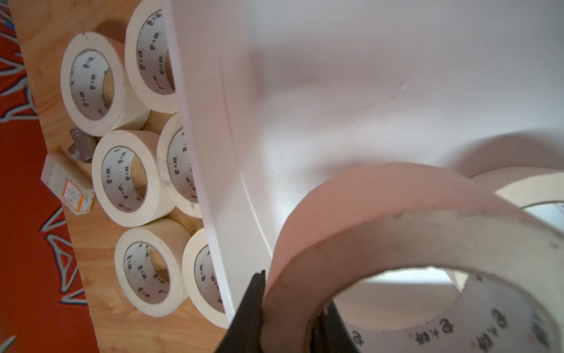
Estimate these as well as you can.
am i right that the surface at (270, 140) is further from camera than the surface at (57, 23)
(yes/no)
no
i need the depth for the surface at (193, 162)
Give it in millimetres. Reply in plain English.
The distance between the lens and the surface at (193, 162) is 146 millimetres.
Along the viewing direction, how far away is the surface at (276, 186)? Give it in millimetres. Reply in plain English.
As far as I can tell, the surface at (276, 186) is 223 millimetres from the camera.
